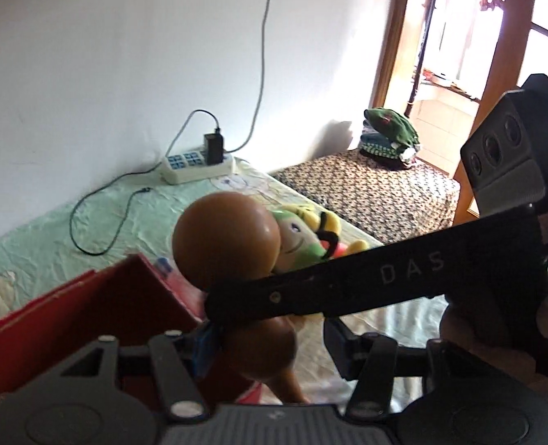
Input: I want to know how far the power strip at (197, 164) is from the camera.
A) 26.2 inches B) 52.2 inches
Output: A)
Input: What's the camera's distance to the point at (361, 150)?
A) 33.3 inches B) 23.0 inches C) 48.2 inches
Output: C)
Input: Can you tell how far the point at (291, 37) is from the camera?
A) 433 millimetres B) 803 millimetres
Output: B)
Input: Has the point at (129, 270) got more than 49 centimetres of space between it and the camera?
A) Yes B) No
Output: B)
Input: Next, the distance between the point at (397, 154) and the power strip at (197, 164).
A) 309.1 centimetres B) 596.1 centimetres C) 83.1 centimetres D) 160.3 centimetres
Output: C)
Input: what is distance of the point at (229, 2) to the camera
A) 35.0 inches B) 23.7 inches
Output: B)
